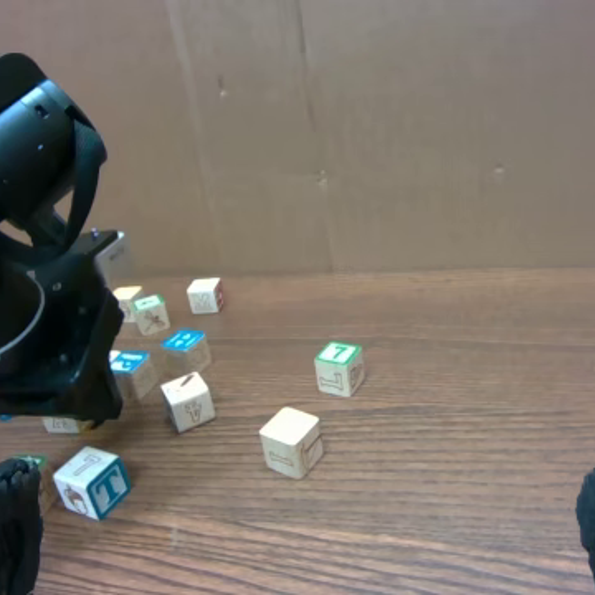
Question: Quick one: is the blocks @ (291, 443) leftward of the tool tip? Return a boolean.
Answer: true

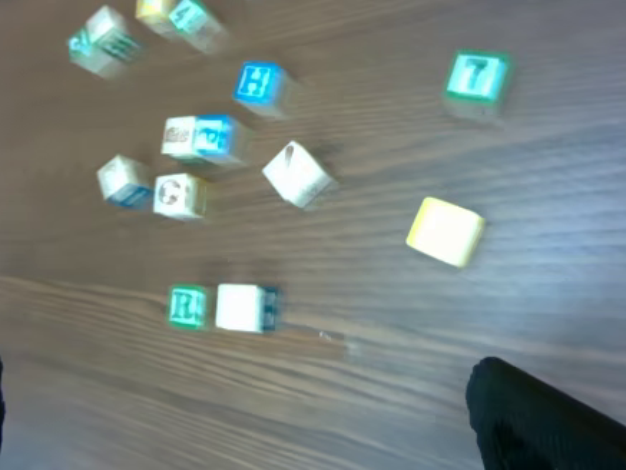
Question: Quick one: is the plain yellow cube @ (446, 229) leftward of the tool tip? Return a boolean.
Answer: false

